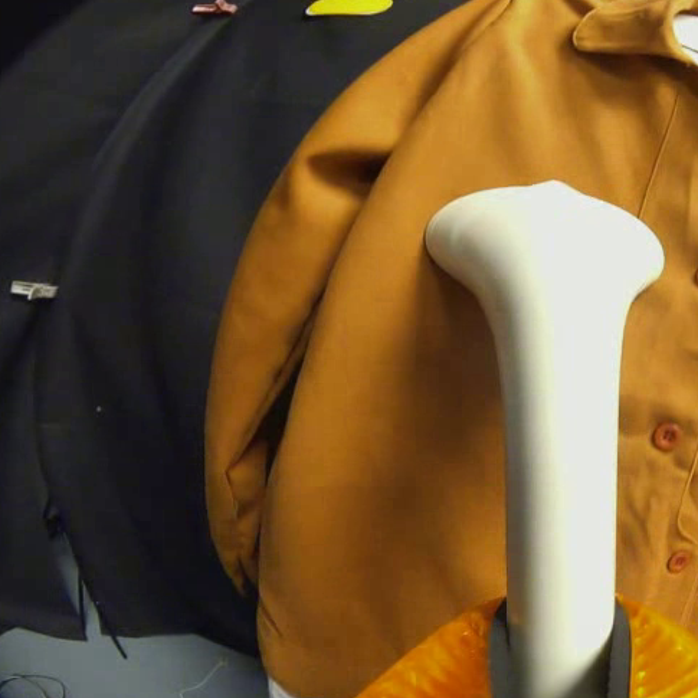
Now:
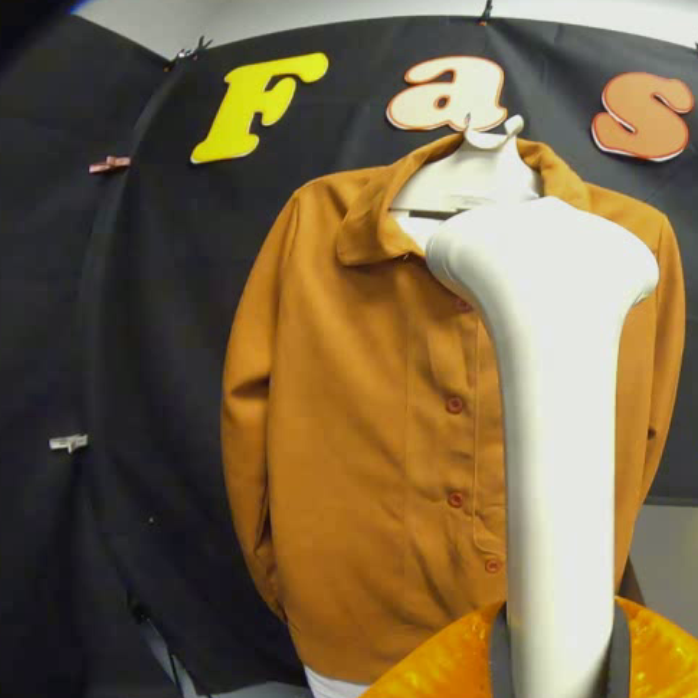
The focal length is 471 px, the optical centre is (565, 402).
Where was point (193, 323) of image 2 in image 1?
[238, 172]
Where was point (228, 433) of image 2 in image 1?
[260, 240]
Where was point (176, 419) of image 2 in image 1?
[171, 286]
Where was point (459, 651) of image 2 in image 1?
on the gripper
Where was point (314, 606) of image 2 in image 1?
[314, 593]
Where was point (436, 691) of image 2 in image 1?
on the gripper
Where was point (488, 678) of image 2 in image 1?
on the gripper
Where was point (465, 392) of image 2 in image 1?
out of view
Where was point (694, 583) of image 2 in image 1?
out of view
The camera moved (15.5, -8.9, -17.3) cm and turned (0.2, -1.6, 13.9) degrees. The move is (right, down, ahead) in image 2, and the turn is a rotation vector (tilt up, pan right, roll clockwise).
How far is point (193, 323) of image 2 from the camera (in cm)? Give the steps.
Match in image 1: (238, 172)
Lens distortion: too large to triangulate
Depth by eye ≈ 67.5 cm
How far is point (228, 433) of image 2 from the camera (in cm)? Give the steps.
Match in image 1: (260, 240)
Lens distortion: too large to triangulate
Depth by eye ≈ 36.7 cm
